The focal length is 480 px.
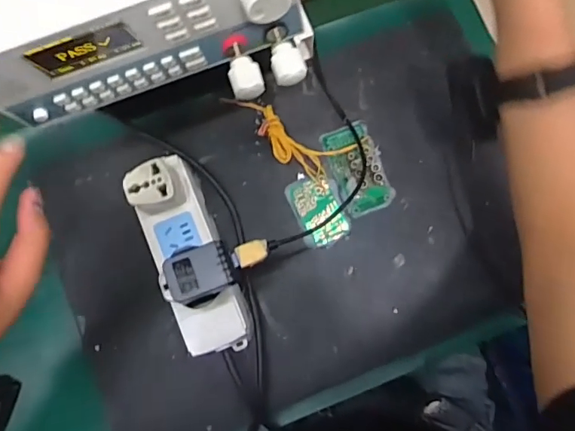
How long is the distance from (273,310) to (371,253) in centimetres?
10.4

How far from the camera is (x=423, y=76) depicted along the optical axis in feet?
1.496

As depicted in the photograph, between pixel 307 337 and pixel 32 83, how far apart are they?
0.289m

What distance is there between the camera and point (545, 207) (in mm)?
323

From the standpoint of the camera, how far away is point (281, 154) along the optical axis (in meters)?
0.449

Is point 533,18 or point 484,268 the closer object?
point 533,18

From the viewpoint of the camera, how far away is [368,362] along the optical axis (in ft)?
1.392

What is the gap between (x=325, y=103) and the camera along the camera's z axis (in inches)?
18.37

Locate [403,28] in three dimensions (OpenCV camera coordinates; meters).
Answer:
(0.117, -0.188, 0.477)

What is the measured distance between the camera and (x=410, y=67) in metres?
0.460

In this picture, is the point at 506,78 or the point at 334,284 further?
the point at 334,284

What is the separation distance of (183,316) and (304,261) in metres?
0.117

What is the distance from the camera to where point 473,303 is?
1.374 feet

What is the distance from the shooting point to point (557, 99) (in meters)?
0.320

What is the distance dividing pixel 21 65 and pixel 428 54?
1.131ft

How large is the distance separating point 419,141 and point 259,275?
19.6 cm

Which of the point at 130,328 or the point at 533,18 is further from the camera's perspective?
the point at 130,328

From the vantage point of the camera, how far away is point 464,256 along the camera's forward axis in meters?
0.435

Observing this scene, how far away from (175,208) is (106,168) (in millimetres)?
93

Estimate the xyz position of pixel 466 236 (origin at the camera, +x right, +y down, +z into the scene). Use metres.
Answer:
(0.166, 0.019, 0.438)

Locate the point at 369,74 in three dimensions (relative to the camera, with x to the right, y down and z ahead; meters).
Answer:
(0.081, -0.138, 0.469)
